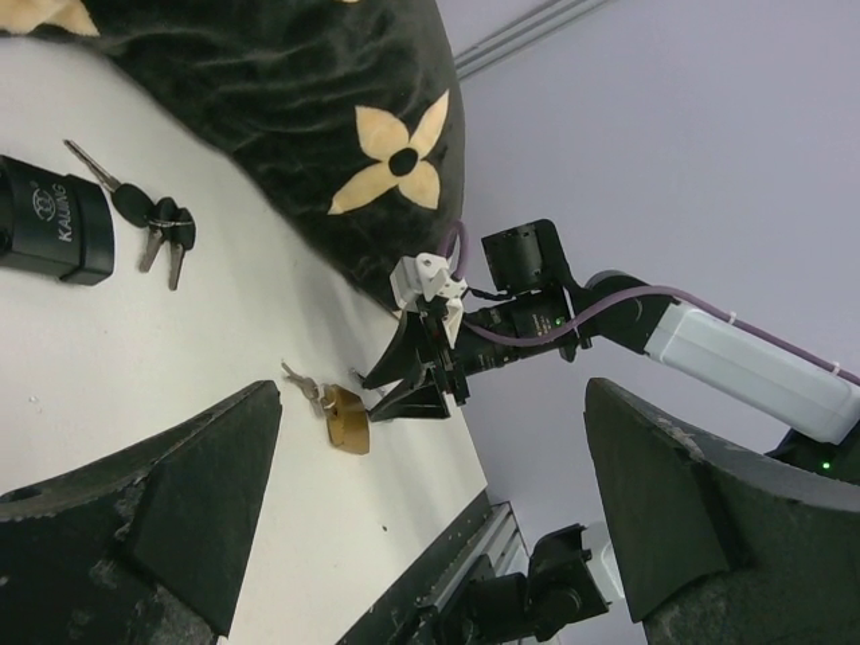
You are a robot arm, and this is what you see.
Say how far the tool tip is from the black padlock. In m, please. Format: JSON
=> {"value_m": 0.223}
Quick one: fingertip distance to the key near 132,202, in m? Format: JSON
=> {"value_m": 0.283}
